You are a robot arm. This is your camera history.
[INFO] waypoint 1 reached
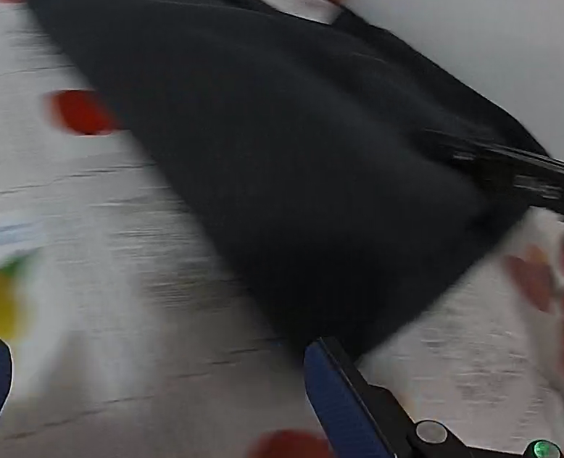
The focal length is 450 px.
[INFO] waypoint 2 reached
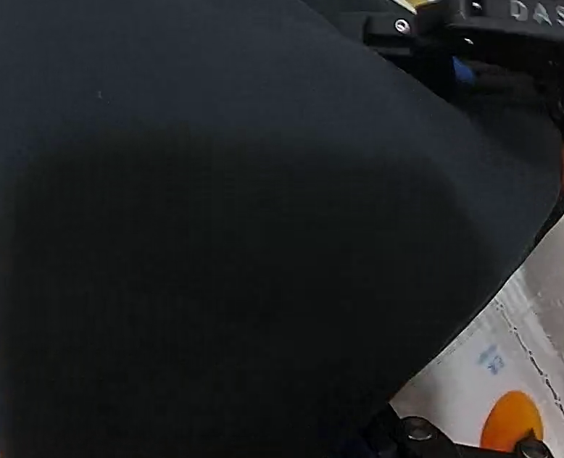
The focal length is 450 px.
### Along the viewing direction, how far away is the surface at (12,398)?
6.1cm

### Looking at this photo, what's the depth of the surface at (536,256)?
21.5cm

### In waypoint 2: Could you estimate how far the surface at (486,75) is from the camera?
17.3cm

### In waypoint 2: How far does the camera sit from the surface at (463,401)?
14.3cm

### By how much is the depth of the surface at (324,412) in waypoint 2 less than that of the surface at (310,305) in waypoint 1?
8.5cm

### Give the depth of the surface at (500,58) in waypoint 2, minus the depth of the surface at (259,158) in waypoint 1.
-4.1cm

